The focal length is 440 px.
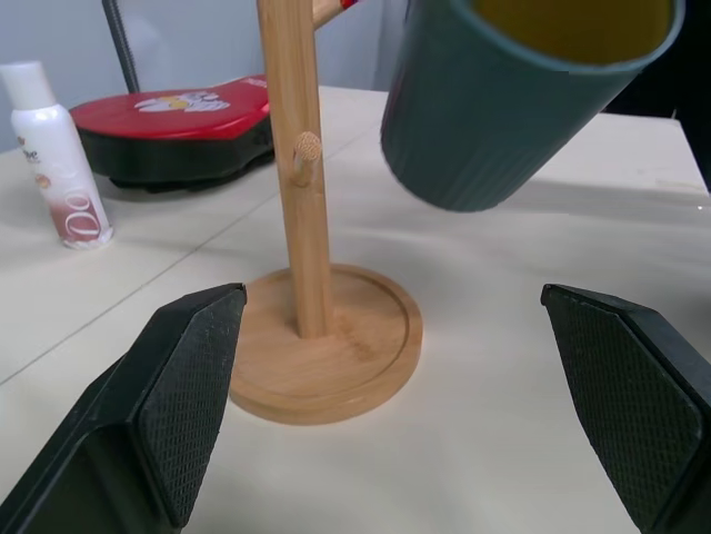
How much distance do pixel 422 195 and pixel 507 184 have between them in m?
0.042

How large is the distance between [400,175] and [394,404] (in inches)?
4.63

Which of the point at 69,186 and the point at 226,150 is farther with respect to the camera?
the point at 226,150

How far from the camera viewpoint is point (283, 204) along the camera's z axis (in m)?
0.208

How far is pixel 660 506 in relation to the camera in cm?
6.3

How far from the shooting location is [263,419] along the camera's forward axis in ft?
0.734

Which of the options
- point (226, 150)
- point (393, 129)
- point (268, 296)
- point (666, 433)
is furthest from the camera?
point (226, 150)

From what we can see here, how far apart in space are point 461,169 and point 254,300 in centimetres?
15.6

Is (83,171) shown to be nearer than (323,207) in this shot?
No

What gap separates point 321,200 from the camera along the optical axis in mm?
211

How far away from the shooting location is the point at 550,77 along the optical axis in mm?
133

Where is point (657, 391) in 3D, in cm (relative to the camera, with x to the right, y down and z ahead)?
(4.5, 1.8, 6.4)

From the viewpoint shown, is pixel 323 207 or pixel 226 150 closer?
pixel 323 207

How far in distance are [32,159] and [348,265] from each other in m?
0.247

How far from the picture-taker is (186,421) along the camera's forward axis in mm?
68

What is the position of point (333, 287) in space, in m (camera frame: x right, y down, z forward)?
(-0.014, 0.013, 0.291)

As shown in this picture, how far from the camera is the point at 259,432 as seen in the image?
21.7cm

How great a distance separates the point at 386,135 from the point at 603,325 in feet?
0.526

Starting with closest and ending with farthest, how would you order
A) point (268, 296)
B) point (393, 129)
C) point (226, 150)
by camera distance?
point (393, 129) < point (268, 296) < point (226, 150)

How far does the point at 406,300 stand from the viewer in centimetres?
27.6

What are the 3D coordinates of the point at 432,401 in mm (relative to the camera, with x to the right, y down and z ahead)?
(40, 69, 228)

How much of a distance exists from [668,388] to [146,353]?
7.7 cm

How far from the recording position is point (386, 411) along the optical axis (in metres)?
0.225
